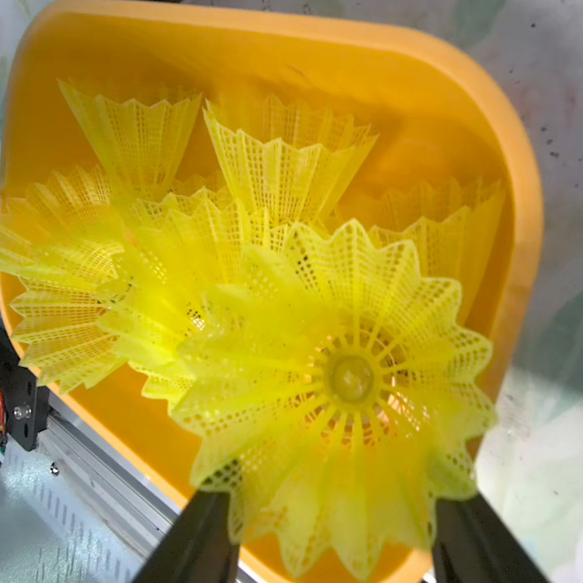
The sideways correction needed to align the end effector with the white-tipped neon yellow plastic shuttlecock at (135, 132) is 9 centimetres left.
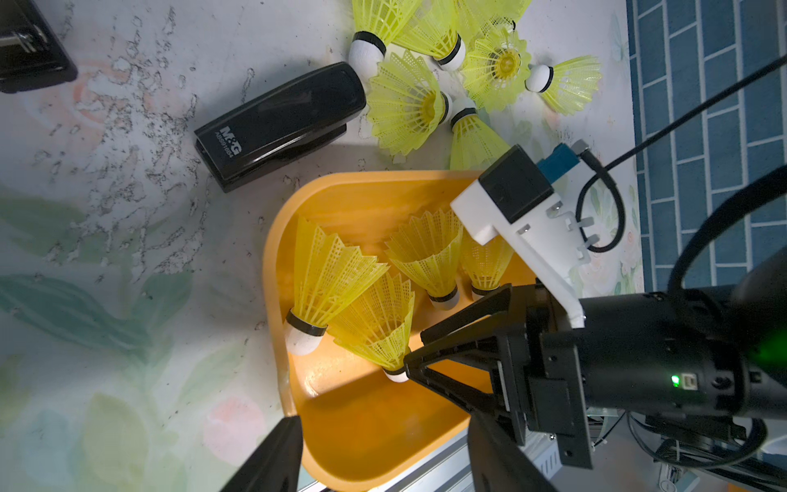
The sideways correction needed to align the end effector with the neon shuttlecock at (567, 83) is 23 centimetres right.
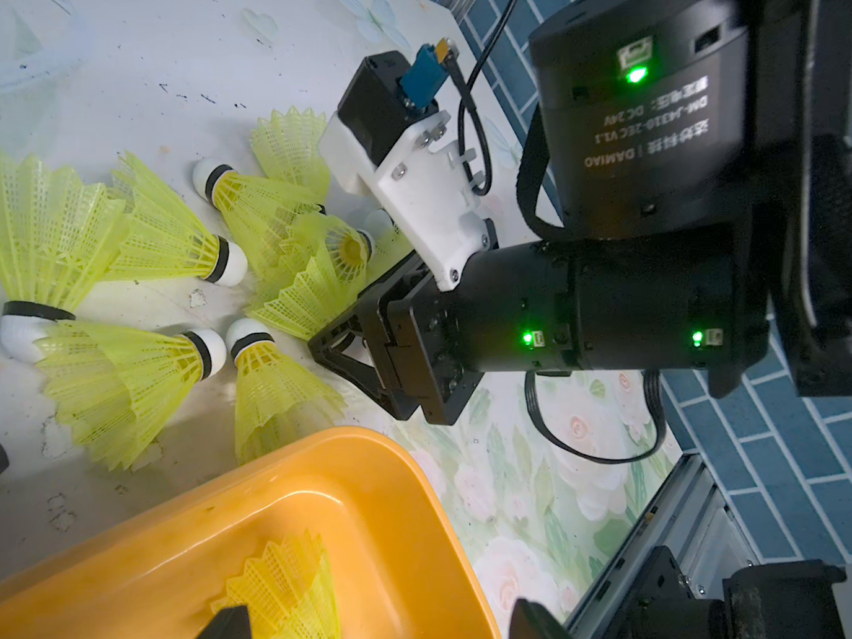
The sideways correction needed to align the end effector with the shuttlecock at (52, 222) is 14 centimetres left.
